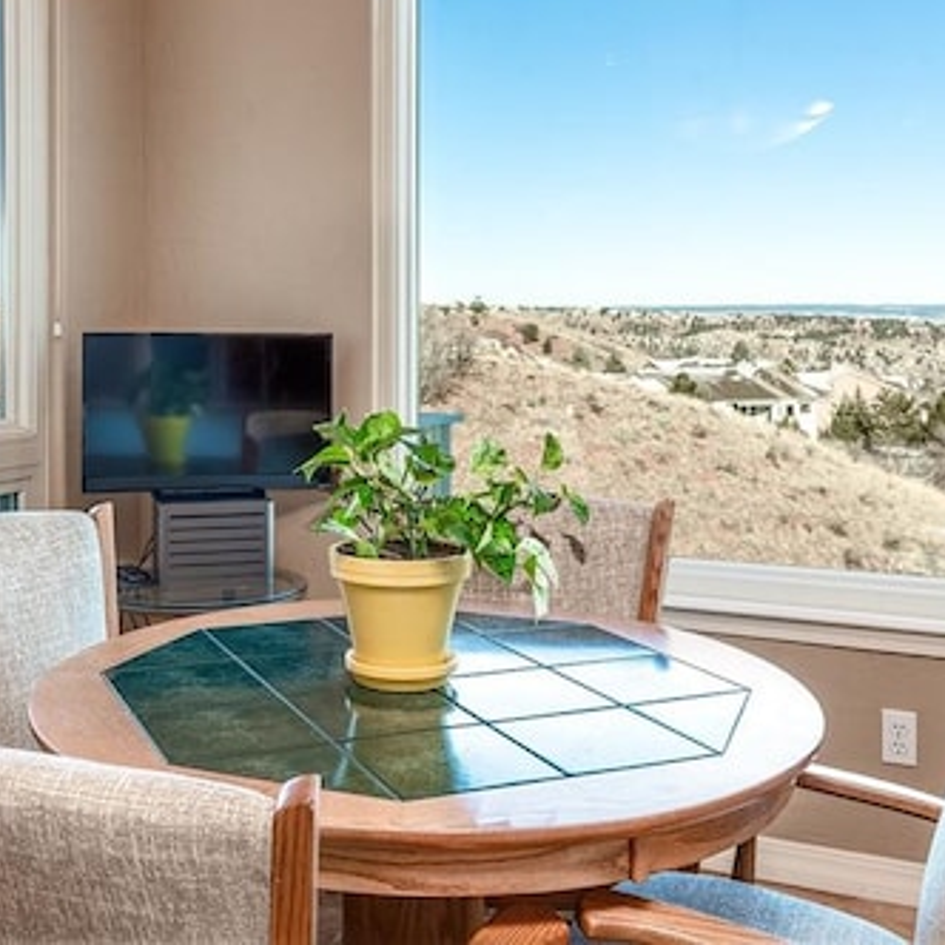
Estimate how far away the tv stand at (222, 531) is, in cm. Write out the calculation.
Opposite edges: (154, 536), (275, 536)
True size ≈ 29.6 cm
Size in pixels = 275 - 154 = 121 px
Focal length ≈ 1240 px
Depth = focal length × true size / size in pixels = 1240 × 29.6 / 121 = 303.3 cm
